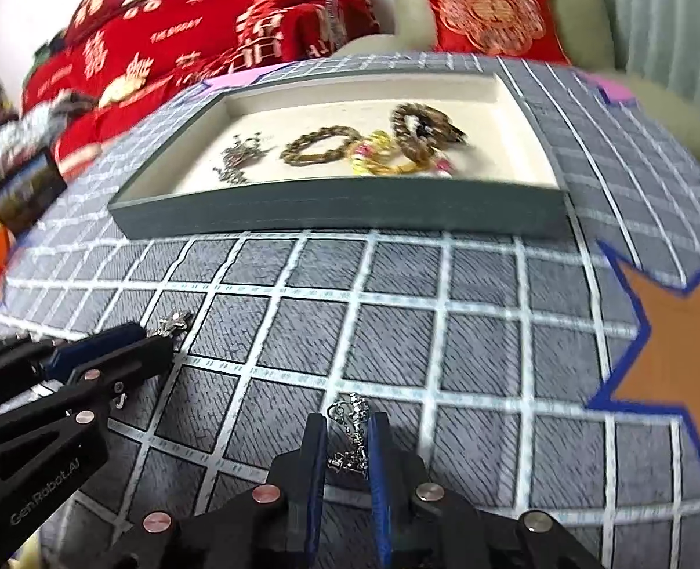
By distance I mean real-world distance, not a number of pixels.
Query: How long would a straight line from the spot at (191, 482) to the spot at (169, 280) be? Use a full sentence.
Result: In the real scene, the spot at (191, 482) and the spot at (169, 280) are separated by 123 mm, point to point.
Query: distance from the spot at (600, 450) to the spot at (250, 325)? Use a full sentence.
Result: A straight line from the spot at (600, 450) to the spot at (250, 325) would be 165 mm long.
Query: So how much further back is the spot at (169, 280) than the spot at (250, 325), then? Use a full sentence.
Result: In this image, the spot at (169, 280) is behind the spot at (250, 325) by roughly 31 mm.
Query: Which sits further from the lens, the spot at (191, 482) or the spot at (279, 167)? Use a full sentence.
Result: Of the pair the spot at (279, 167) and the spot at (191, 482), the one farther out is the spot at (279, 167).
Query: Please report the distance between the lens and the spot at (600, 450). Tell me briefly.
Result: The spot at (600, 450) sits 103 mm from the camera.
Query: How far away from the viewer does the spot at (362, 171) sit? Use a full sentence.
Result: The z-distance from the camera to the spot at (362, 171) is 213 mm.
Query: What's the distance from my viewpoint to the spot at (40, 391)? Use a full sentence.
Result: The photo places the spot at (40, 391) at a depth of 160 mm.
